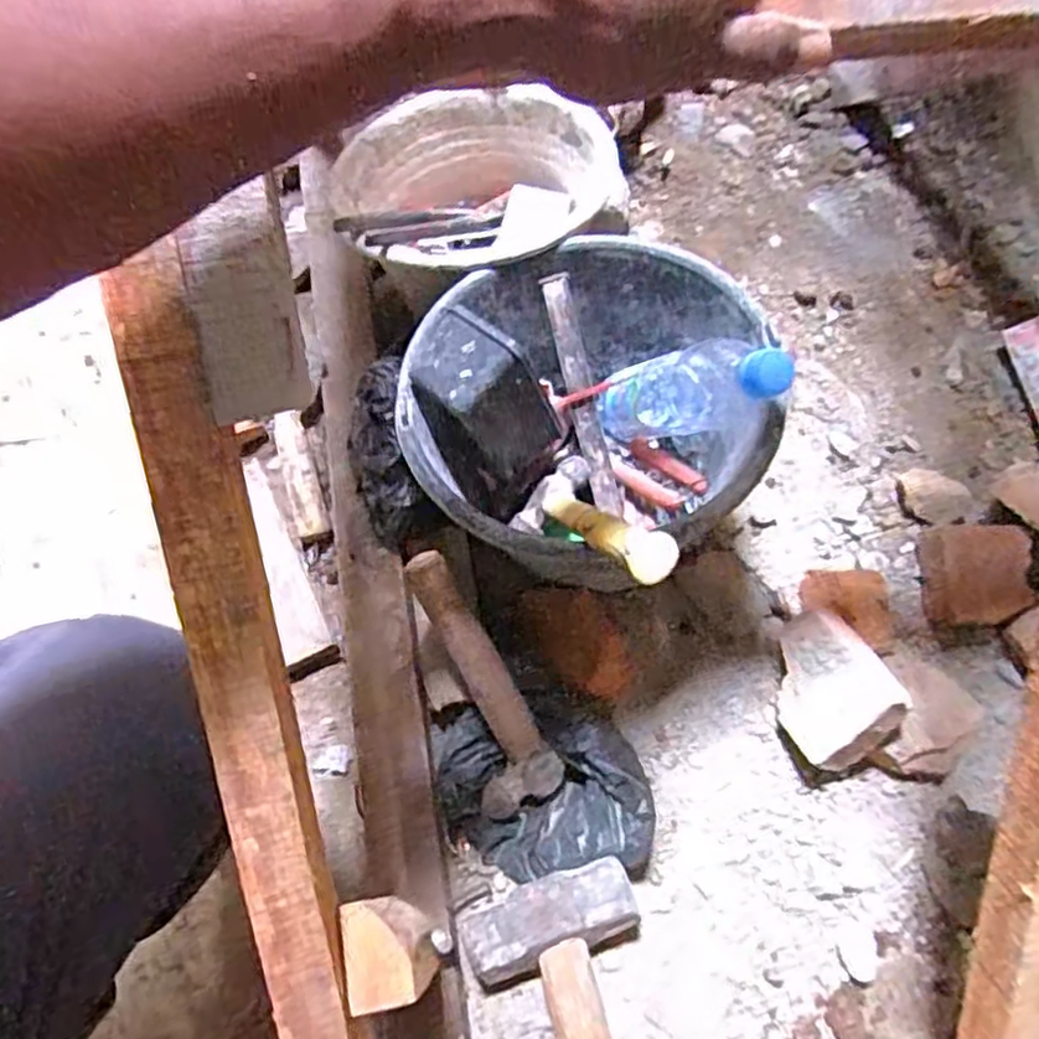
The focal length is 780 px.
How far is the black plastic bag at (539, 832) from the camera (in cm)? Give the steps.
Edge pixels: (435, 786), (650, 786)
Real size ≈ 17.4 cm
Apparent size = 650 - 435 = 215 px
Distance from the camera = focal length × real size / apparent size = 780 × 17.4 / 215 = 63.1 cm
